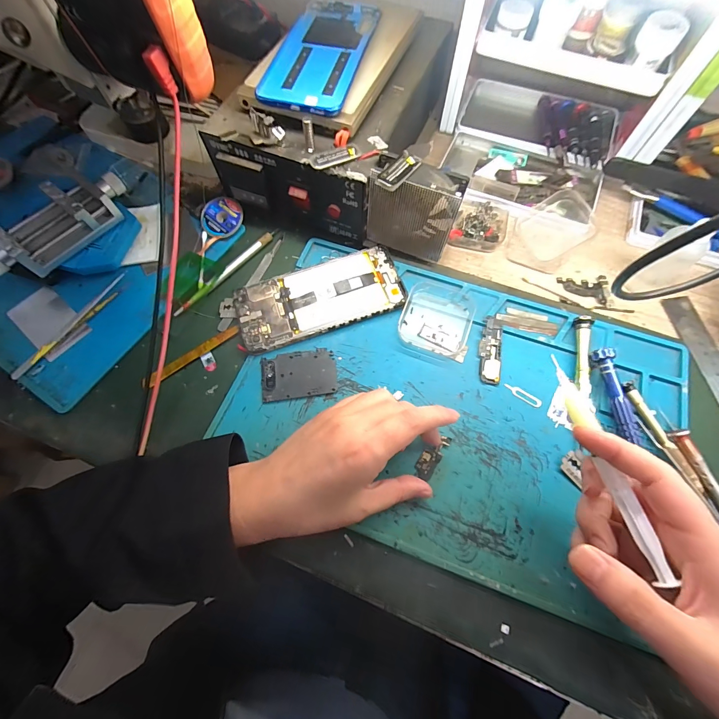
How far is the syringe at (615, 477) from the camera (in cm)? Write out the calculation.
Edge pixels: (552, 358), (669, 590)
Real size across the view ~ 16.3 cm
Apparent size = sqrt((669 - 552)**2 + (590 - 358)**2) = 260 px
Focal length ~ 330 px
Distance = focal length * real size / apparent size = 330 * 16.3 / 260 = 20.7 cm
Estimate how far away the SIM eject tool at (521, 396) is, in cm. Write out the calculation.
Edge pixels: (504, 384), (541, 406)
Real size across the view ~ 3.8 cm
Apparent size = sqrt((541 - 504)**2 + (406 - 384)**2) = 43 px
Distance = focal length * real size / apparent size = 330 * 3.8 / 43 = 29.2 cm
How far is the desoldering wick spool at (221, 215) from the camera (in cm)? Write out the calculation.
Edge pixels: (200, 217), (243, 217)
Real size across the view ~ 4.7 cm
Apparent size = 243 - 200 = 43 px
Distance = focal length * real size / apparent size = 330 * 4.7 / 43 = 36.1 cm
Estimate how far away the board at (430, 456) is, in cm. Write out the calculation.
Edge pixels: (442, 436), (419, 478)
Real size across the view ~ 3.9 cm
Apparent size = sqrt((442 - 419)**2 + (478 - 436)**2) = 48 px
Distance = focal length * real size / apparent size = 330 * 3.9 / 48 = 26.8 cm
